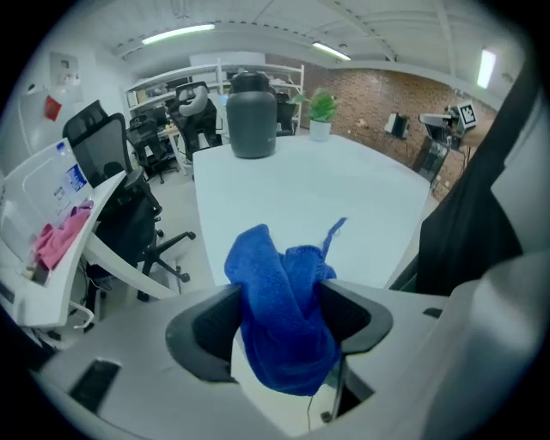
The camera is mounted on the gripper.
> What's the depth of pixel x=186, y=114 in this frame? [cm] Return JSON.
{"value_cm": 81.6}
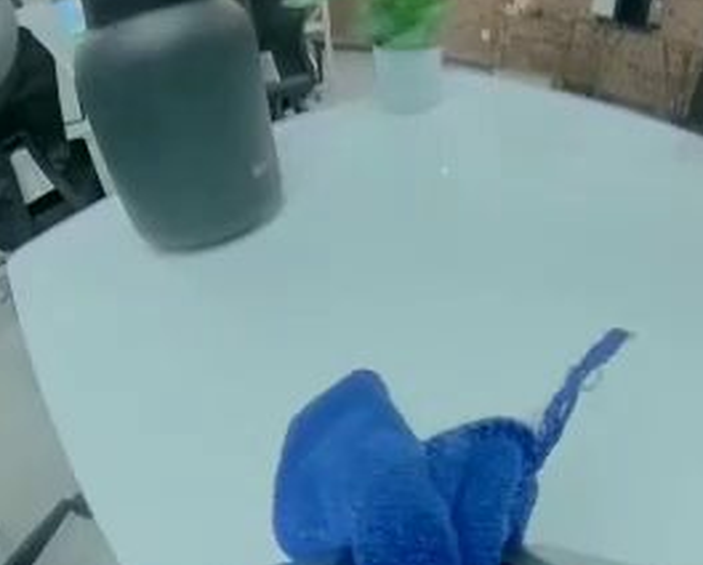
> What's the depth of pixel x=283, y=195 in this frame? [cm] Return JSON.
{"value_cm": 38.3}
